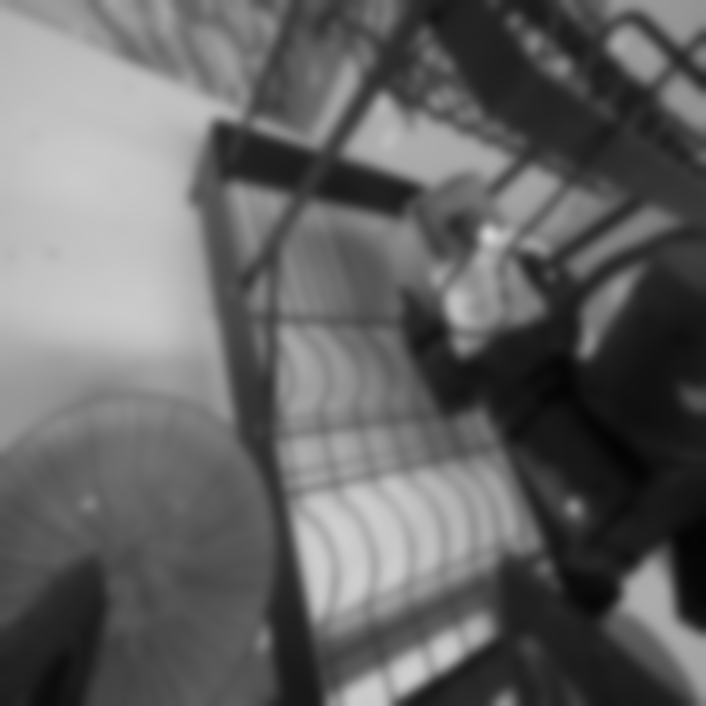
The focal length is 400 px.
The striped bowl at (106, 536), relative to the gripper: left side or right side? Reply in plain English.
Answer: Horizontally, the striped bowl at (106, 536) is offset from the gripper to the left.
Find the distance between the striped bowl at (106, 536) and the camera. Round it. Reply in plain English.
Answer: Along the camera's viewing axis, the striped bowl at (106, 536) is 19 centimeters out.
